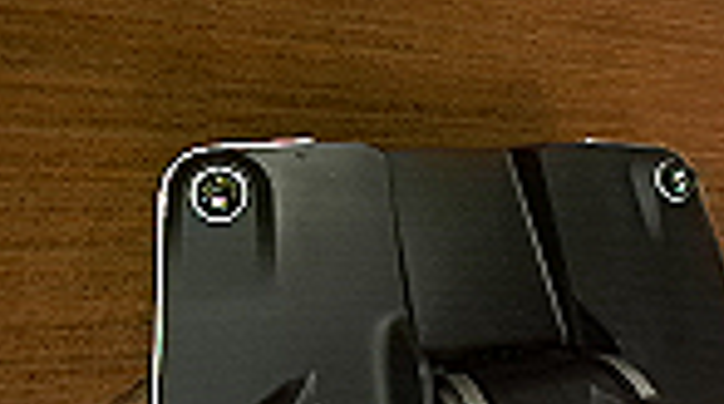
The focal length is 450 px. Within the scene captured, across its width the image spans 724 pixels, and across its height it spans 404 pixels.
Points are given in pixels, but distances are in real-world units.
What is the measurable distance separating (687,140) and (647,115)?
0.102 metres

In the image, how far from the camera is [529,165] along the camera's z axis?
54.4 cm

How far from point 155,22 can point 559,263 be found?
0.705 metres

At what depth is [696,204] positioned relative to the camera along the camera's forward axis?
553 millimetres

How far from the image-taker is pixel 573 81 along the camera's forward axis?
877 mm

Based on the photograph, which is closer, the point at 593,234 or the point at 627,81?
the point at 593,234

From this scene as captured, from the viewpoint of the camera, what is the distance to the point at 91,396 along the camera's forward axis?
24.72 inches

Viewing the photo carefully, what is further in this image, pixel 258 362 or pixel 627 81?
pixel 627 81

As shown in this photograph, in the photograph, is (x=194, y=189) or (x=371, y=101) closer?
(x=194, y=189)

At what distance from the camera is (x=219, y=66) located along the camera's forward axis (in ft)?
2.455

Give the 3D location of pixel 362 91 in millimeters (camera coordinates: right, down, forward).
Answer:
(1, -195, 790)

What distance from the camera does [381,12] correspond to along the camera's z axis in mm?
819

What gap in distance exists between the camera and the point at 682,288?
517 mm

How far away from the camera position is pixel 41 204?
65.7 cm

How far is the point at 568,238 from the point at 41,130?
29.16 inches

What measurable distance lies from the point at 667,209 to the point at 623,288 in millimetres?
129

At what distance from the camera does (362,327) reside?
425 millimetres

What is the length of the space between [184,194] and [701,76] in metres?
1.062

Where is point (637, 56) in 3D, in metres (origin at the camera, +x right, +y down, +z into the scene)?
(0.574, -0.303, 0.914)

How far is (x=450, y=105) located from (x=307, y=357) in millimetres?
557

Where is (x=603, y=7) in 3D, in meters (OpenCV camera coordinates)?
(0.498, -0.402, 0.911)

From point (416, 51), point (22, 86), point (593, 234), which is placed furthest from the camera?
point (416, 51)

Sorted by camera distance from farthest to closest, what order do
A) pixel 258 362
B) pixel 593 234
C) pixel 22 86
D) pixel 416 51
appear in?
pixel 416 51
pixel 22 86
pixel 593 234
pixel 258 362
